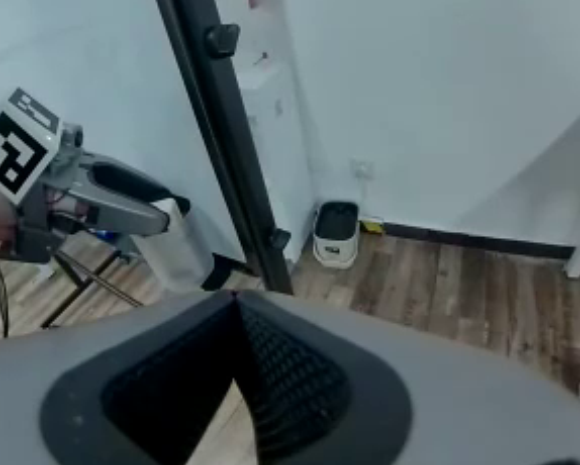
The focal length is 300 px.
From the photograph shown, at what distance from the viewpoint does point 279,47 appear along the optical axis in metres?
0.980

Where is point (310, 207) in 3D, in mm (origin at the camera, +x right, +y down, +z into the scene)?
(95, -115, 1434)

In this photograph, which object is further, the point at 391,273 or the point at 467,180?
the point at 391,273

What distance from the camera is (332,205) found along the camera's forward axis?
55.41 inches

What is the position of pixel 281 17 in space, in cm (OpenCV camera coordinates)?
(-0.3, -74.5, 89.4)

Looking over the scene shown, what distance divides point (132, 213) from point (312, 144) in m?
1.084

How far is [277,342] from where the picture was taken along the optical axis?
91 mm

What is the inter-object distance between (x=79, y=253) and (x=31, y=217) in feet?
6.022

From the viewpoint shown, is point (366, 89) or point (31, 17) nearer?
point (31, 17)

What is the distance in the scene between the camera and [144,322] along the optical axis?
8.5 centimetres

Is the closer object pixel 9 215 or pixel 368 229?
pixel 9 215

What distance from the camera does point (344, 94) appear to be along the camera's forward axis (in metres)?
1.044

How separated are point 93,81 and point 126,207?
15.7cm

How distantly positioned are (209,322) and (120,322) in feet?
0.088

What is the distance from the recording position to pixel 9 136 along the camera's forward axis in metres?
0.168

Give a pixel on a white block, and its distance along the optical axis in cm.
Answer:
(168, 257), 32.8 cm

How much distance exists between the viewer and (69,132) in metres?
0.232

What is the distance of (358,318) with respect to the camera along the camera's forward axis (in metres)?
0.096
